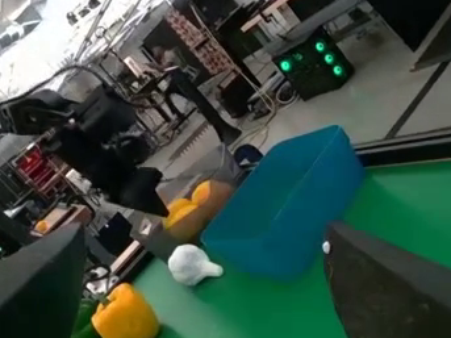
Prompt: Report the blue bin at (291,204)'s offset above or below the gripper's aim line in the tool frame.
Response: 5.0 inches down.

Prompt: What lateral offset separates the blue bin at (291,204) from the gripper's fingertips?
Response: 4.6 inches to the right.

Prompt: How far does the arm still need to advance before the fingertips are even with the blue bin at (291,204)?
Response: 11.6 inches.

